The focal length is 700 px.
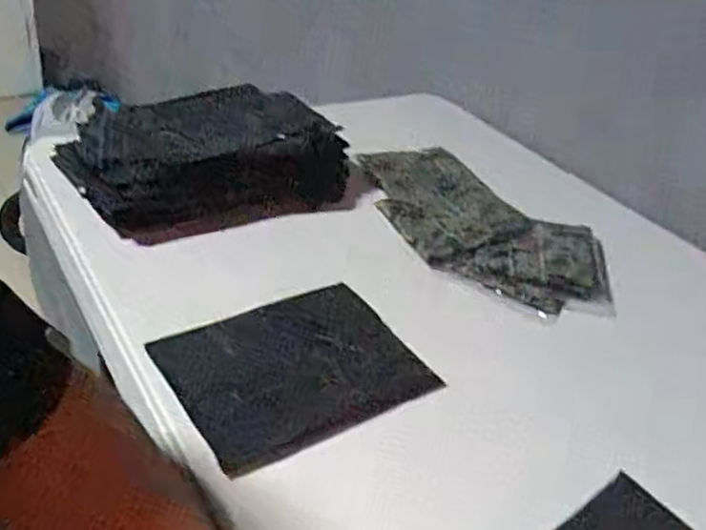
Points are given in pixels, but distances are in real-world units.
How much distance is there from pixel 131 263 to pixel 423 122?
1.799 feet

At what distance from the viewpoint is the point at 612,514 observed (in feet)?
1.418

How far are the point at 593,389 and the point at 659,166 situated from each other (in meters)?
0.276

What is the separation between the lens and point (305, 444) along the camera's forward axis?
47.5 centimetres

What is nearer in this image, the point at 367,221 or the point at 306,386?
the point at 306,386

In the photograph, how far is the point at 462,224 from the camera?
716 mm

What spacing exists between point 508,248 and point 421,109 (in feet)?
1.387

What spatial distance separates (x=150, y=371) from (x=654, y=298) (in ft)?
1.942

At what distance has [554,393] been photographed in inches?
27.47

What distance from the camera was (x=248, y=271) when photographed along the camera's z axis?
67.6 centimetres

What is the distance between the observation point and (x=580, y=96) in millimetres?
746

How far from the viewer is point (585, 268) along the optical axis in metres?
0.650

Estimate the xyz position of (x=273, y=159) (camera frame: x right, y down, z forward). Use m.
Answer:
(-0.084, -0.111, 0.732)

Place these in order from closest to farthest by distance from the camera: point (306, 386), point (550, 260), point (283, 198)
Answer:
1. point (306, 386)
2. point (550, 260)
3. point (283, 198)

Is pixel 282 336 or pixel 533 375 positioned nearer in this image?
pixel 282 336

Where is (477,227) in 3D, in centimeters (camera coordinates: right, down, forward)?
(12.7, -3.8, 70.9)

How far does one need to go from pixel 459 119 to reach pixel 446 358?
0.425m

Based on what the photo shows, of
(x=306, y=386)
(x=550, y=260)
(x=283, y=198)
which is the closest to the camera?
(x=306, y=386)

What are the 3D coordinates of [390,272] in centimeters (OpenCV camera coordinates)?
(3.8, 0.7, 69.7)

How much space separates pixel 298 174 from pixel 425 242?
158 mm

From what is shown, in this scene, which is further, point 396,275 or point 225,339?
point 396,275

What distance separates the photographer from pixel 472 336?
2.265ft

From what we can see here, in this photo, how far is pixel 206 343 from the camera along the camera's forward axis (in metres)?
0.536
